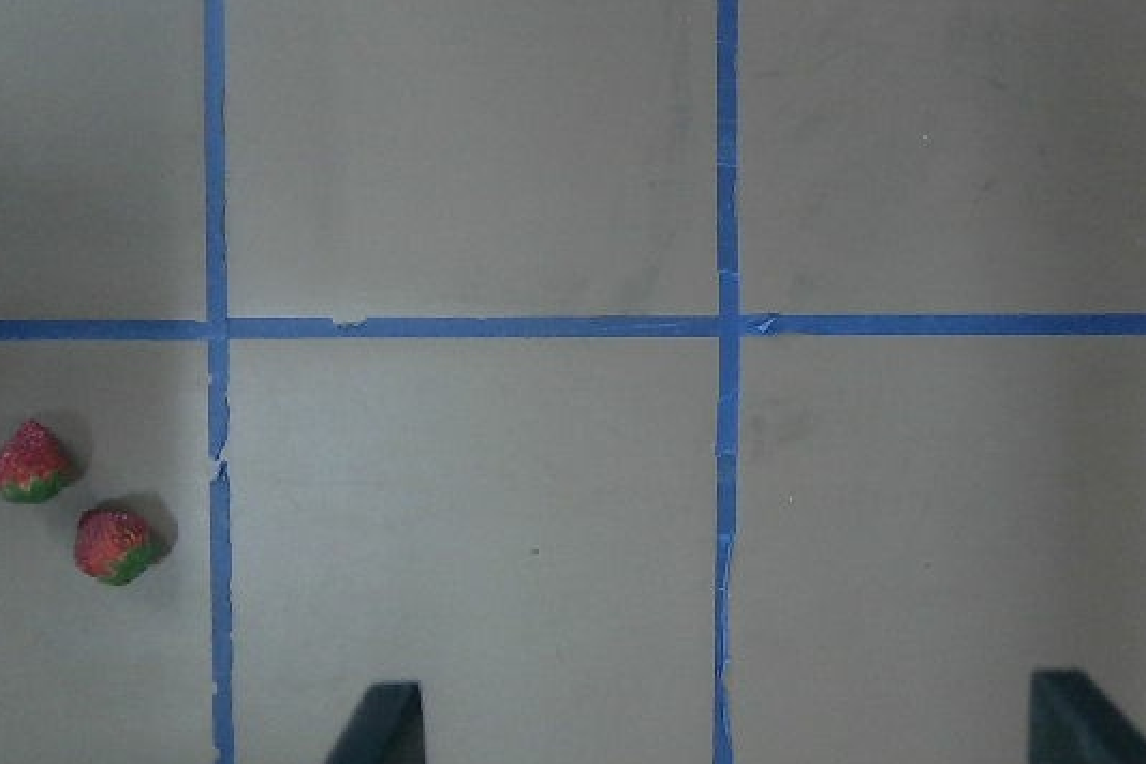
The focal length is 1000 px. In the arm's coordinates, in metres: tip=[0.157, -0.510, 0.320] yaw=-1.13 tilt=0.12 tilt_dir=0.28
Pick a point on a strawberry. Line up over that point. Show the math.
Strawberry: at (28, 471)
Where the gripper would land: (665, 473)
Offset right in the picture ≈ -0.288 m
Offset up in the picture ≈ 0.011 m
Picture right, in the arm's axes = (cos(yaw), sin(yaw)) = (cos(-1.13), sin(-1.13)) = (0.427, -0.904)
Picture up, in the arm's axes = (-sin(yaw), cos(yaw)) = (0.904, 0.427)
Move = offset right × picture right + offset up × picture up = -0.288 × (0.427, -0.904) + 0.011 × (0.904, 0.427) = (-0.113, 0.265) m
Goal = tip + move = (0.157, -0.510) + (-0.113, 0.265) = (0.044, -0.245) m
Distance to move = √((-0.113)² + 0.265²) = 0.288 m
Already lined up (within 0.02 m)? 0.288 ≥ 0.02, so no
